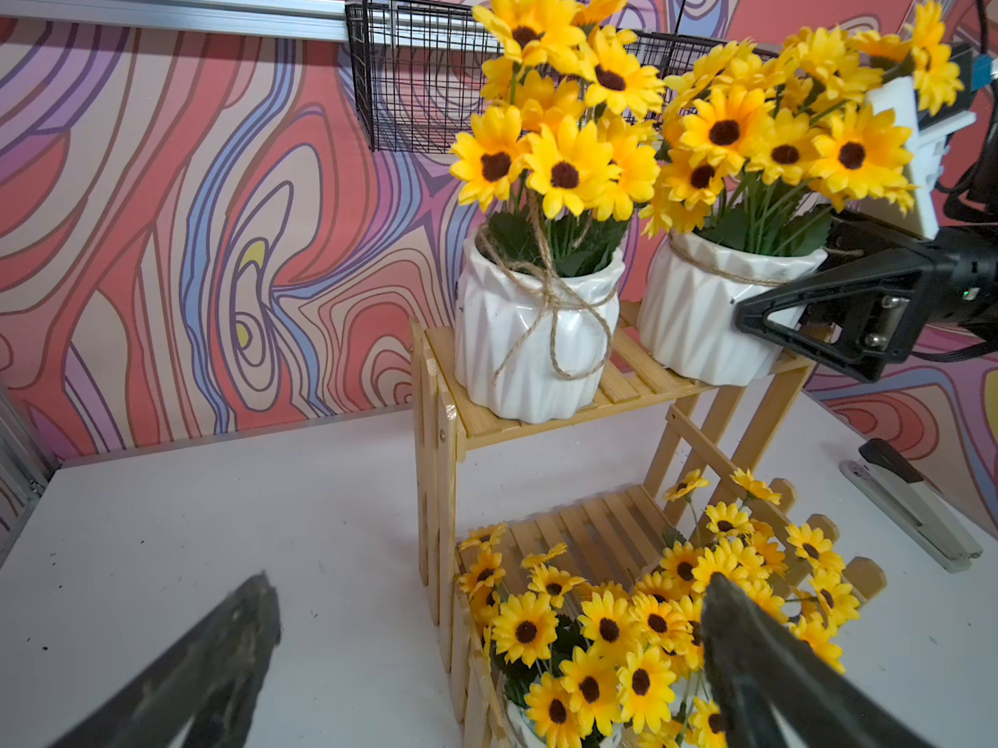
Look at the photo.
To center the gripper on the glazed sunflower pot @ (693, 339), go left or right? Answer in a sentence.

That's right.

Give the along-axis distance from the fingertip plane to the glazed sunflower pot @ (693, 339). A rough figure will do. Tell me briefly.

Approximately 182 mm.

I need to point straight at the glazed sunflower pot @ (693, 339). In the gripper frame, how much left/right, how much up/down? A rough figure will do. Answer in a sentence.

It's 133 mm right and 23 mm down in the gripper's frame.

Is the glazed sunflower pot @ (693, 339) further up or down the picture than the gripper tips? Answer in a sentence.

The glazed sunflower pot @ (693, 339) is further up in the picture.

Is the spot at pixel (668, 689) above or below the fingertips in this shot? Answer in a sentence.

The spot at pixel (668, 689) appears below the fingertips in the shot.

